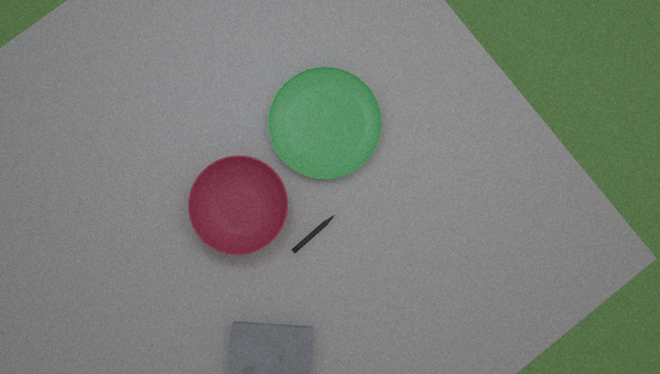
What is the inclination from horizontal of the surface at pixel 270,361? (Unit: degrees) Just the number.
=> 0
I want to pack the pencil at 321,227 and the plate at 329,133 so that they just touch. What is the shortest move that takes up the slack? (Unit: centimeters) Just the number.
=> 7
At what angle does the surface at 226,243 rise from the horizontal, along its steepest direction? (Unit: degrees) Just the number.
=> 47
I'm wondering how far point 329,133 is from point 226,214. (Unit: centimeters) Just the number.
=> 24
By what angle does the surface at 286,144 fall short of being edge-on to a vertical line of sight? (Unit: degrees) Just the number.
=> 77
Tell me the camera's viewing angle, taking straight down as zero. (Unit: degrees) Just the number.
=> 5
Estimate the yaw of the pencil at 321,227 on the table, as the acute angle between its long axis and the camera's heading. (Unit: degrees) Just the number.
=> 45
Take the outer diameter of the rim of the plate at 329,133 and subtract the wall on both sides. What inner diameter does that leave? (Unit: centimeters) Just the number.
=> 21
